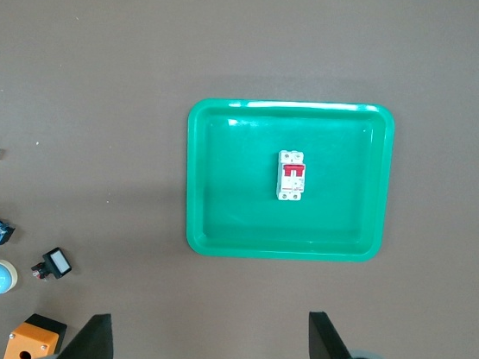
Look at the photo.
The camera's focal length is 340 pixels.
Moving forward 28 cm along where it's aimed, does the hand stay short of the tray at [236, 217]? (yes/no)
Answer: Yes
Determine whether the gripper is lined up with the tray to a tolerance of 2 cm. (yes/no)
Answer: No
